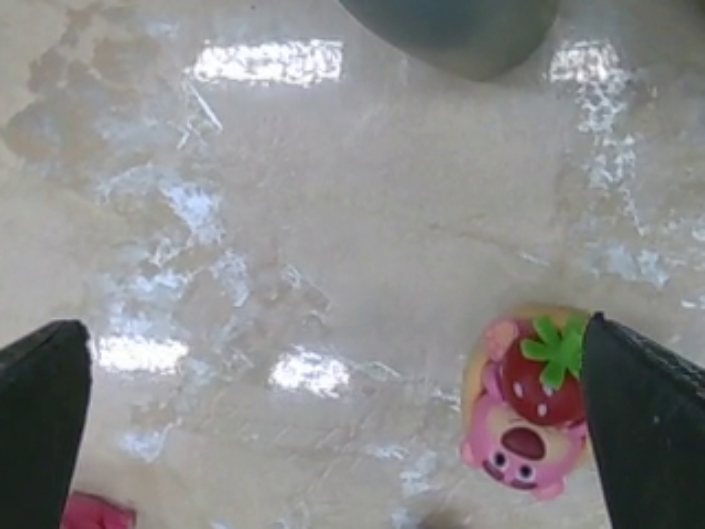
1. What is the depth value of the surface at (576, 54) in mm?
296 mm.
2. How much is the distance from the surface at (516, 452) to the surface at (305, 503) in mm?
102 mm.
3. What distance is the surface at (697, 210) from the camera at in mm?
293 mm.
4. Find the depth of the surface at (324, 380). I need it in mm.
335 mm.
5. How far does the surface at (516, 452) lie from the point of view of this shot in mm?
280 mm.
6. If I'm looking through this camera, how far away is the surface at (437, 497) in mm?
330 mm.
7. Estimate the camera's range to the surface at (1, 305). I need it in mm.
369 mm.
